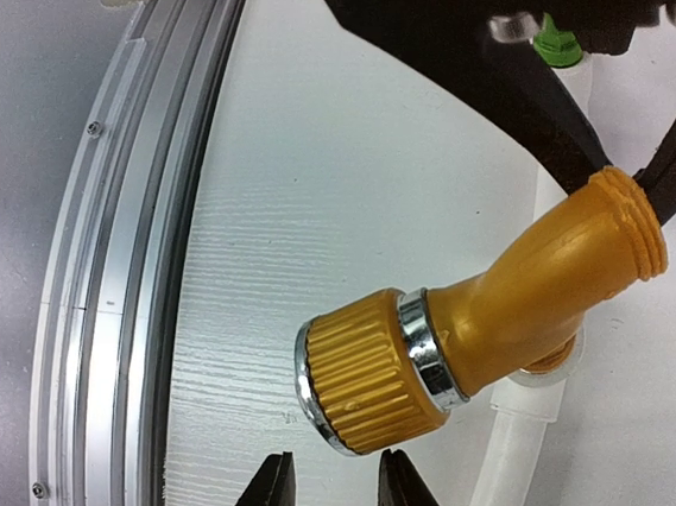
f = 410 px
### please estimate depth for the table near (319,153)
0.235 metres

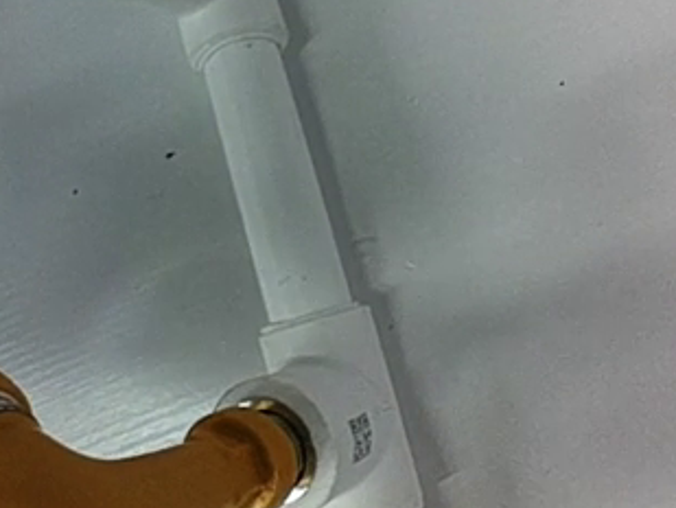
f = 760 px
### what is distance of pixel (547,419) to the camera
0.231 metres

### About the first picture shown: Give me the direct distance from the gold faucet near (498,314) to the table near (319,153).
0.183 metres

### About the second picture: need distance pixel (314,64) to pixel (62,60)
0.095 metres

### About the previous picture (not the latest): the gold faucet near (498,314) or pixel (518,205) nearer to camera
the gold faucet near (498,314)

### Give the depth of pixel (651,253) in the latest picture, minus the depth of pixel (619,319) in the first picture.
0.042 metres

